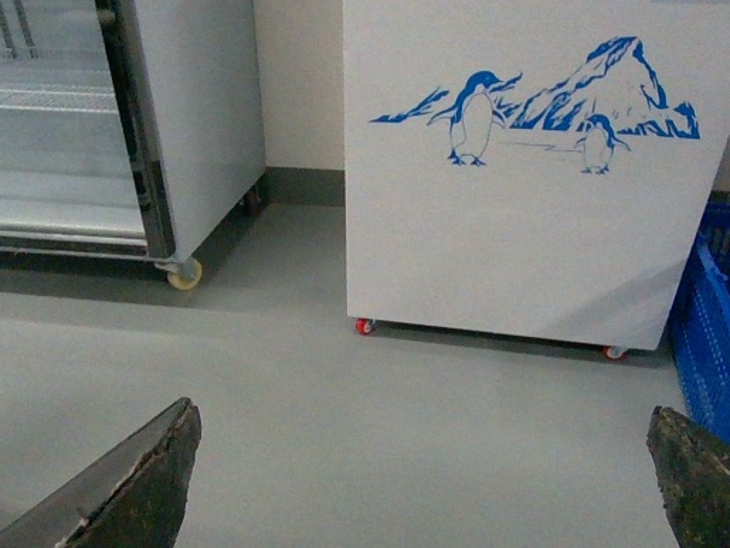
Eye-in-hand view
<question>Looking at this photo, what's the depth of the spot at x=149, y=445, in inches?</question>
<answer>around 3.2 in</answer>
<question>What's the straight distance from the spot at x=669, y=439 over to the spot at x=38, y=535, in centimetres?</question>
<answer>around 9.3 cm</answer>
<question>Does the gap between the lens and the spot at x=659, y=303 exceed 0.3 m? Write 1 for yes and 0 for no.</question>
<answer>1</answer>
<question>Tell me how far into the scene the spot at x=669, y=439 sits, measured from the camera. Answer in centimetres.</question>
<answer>around 9.2 cm</answer>
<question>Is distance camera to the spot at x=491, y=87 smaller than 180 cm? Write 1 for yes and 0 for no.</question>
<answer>1</answer>
